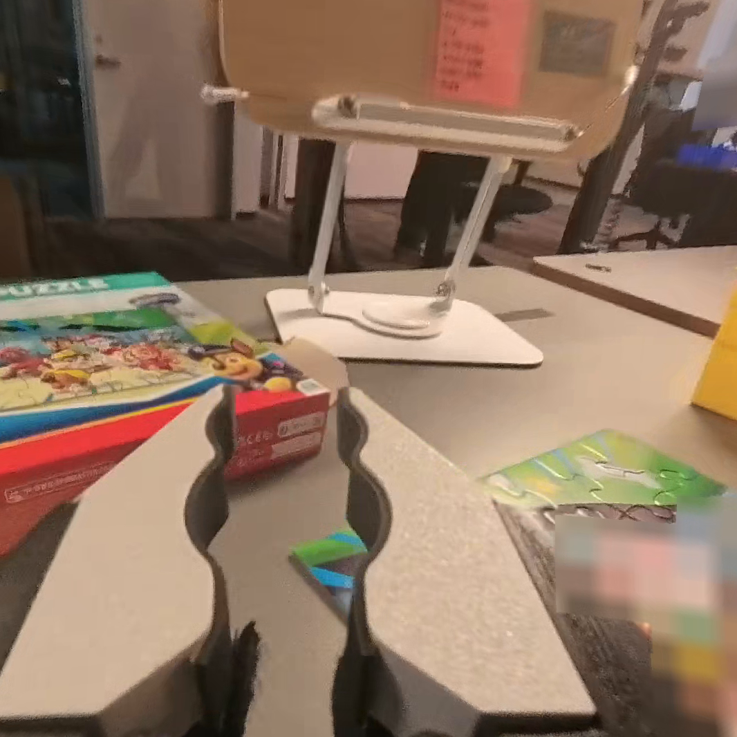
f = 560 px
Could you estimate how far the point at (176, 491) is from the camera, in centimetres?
9.1 cm
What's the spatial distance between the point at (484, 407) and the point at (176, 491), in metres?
0.330 m
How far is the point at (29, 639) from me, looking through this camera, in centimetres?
6.1 cm
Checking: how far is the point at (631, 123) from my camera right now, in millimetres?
934 mm
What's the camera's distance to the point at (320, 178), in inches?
120.3 in
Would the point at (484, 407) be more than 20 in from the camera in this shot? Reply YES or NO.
NO
